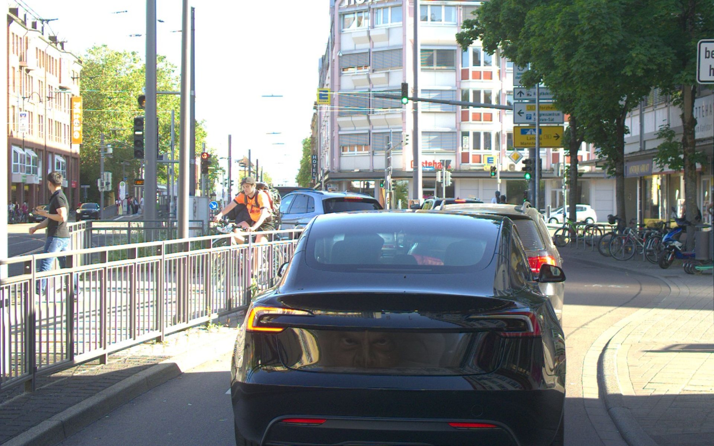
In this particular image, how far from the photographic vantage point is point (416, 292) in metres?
6.40

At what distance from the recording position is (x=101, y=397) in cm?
894

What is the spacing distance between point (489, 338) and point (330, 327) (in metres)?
0.80

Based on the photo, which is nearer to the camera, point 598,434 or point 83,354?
point 598,434

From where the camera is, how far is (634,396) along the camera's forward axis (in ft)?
32.4

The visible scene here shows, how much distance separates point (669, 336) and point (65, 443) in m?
8.44

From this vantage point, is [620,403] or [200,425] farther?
[620,403]

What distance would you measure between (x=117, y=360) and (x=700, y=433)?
188 inches

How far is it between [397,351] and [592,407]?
3443mm

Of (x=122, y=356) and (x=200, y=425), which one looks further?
(x=122, y=356)

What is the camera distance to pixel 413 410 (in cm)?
634

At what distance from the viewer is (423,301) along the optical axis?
6.41 metres

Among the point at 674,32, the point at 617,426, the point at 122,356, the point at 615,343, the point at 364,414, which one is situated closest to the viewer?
the point at 364,414

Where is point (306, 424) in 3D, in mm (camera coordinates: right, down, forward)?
(-245, 1035, 6441)

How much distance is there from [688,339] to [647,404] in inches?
186

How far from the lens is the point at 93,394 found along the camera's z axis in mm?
8949

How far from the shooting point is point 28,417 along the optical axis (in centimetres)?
807

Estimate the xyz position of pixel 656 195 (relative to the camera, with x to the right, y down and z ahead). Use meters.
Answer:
(11.98, -0.92, 50.51)

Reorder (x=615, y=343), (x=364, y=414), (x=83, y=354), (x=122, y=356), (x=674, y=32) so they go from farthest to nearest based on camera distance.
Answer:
(x=674, y=32) > (x=615, y=343) > (x=122, y=356) > (x=83, y=354) > (x=364, y=414)

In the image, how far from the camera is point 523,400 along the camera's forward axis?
6.29 metres

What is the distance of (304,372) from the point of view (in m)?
6.41

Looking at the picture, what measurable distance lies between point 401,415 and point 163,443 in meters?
2.22

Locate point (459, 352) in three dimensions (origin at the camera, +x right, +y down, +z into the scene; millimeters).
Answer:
(524, 662, 6357)
